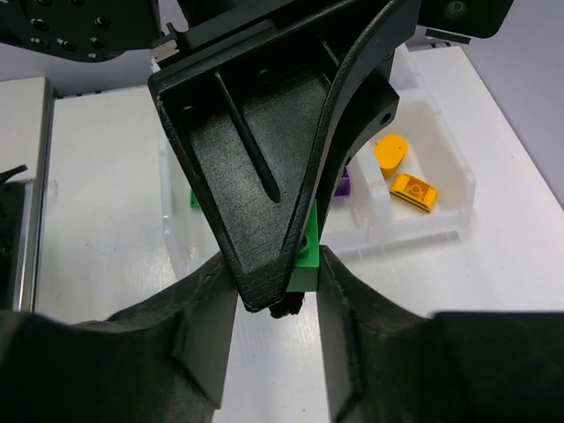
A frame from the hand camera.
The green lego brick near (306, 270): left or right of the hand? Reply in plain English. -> For alignment with the green lego brick near (306, 270), the direction of travel is right.
